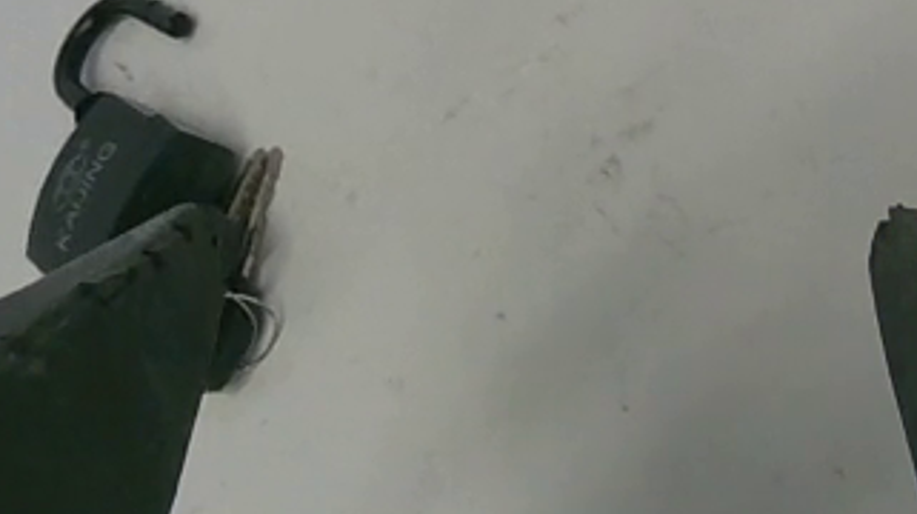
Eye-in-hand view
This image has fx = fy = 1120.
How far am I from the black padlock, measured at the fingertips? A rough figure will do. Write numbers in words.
Seventeen centimetres.
